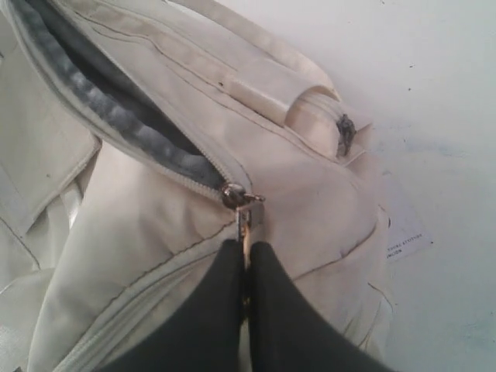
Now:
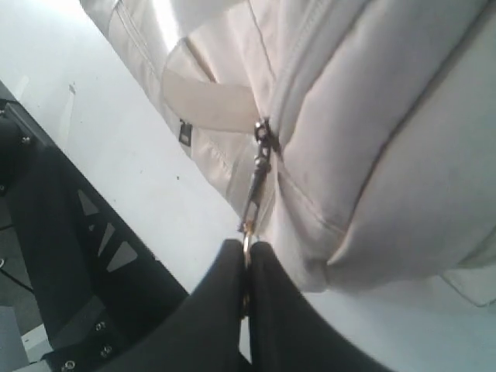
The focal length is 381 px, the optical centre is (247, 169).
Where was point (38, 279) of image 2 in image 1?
out of view
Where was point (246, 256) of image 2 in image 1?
on the gripper
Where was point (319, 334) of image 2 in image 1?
on the gripper
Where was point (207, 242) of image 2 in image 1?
out of view
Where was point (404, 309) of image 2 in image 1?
out of view
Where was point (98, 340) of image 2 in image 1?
out of view
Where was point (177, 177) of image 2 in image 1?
out of view
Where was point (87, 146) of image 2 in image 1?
out of view
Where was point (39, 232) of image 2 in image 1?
out of view
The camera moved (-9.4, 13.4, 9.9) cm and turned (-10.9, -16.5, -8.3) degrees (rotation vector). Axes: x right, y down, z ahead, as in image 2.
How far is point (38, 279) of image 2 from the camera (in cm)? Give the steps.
Match in image 1: out of view, so can't triangulate
Depth ≈ 47.3 cm
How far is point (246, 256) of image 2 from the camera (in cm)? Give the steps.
Match in image 1: it moves with the camera, so can't triangulate
Depth ≈ 10.5 cm
